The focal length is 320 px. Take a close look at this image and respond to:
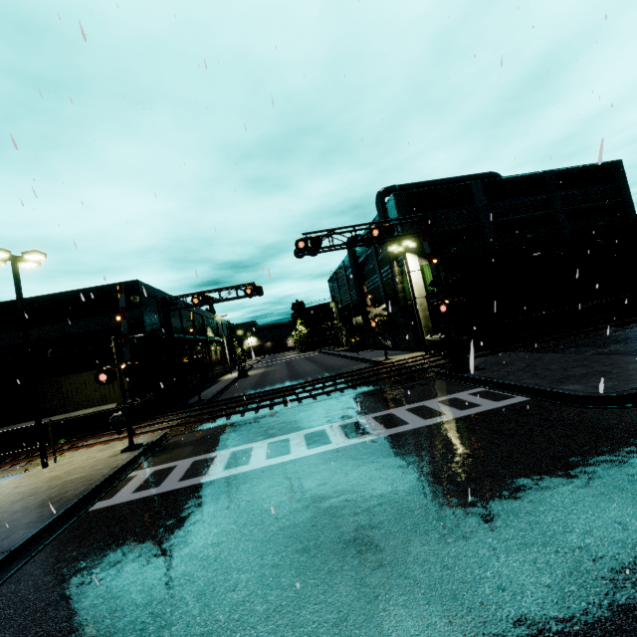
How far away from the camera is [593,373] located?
11.7 metres

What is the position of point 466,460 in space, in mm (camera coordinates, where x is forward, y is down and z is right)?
(7648, 3406, 3549)

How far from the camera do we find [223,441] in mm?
13766

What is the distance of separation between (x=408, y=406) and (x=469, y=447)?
16.5ft

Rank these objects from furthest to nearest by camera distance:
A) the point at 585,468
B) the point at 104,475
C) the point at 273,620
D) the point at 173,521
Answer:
the point at 104,475 > the point at 173,521 > the point at 585,468 > the point at 273,620

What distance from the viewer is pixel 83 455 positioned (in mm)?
15391

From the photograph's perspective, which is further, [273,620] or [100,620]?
[100,620]

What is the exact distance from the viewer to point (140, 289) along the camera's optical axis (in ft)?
87.2

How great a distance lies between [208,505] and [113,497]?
4.11m

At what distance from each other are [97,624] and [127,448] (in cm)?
1091

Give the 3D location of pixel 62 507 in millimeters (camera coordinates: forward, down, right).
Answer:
(9141, 5413, -7355)

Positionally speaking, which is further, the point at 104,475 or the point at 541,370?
the point at 541,370

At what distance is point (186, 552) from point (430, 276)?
27.9m

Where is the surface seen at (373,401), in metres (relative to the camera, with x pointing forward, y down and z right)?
(15.43, 4.03, 2.68)

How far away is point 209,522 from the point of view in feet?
23.6

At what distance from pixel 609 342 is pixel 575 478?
16530 millimetres

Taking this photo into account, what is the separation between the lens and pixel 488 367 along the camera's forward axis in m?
16.6

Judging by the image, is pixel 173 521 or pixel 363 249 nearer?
pixel 173 521

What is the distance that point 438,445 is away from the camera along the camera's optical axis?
8.83 m

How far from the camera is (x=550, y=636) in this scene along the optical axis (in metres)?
3.39

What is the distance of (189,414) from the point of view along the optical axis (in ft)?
69.7

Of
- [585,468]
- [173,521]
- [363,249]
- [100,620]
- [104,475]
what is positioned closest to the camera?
[100,620]

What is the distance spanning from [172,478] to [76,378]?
1532 centimetres
